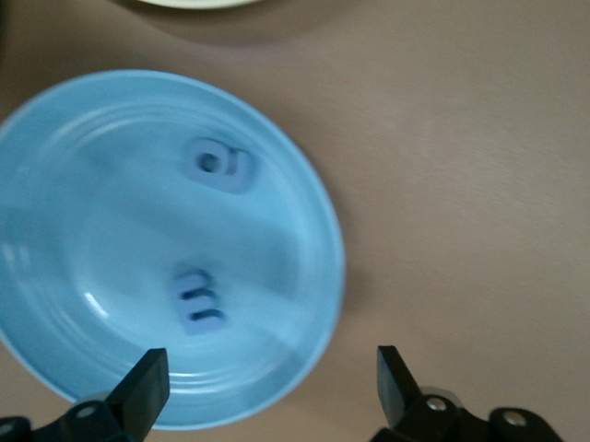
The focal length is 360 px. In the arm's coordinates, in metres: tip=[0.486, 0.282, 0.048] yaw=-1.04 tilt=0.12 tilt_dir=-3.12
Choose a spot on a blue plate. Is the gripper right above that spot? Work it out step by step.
Blue plate: at (167, 221)
Spot straight below the gripper: (282, 308)
Gap right in the image ~ -0.063 m
Gap up in the image ~ 0.052 m
Image right, in the arm's axes = (cos(yaw), sin(yaw)) = (cos(-1.04), sin(-1.04)) = (0.506, -0.862)
Image up, in the arm's axes = (-sin(yaw), cos(yaw)) = (0.862, 0.506)
Move = gap right * image right + gap up * image up = -0.063 * (0.506, -0.862) + 0.052 * (0.862, 0.506) = (0.013, 0.081) m
Goal = tip + move = (0.486, 0.282) + (0.013, 0.081) = (0.499, 0.363) m
Distance to move = sqrt(0.013**2 + 0.081**2) = 0.082 m
Lined up (within 0.02 m)? 0.082 >= 0.02, so no
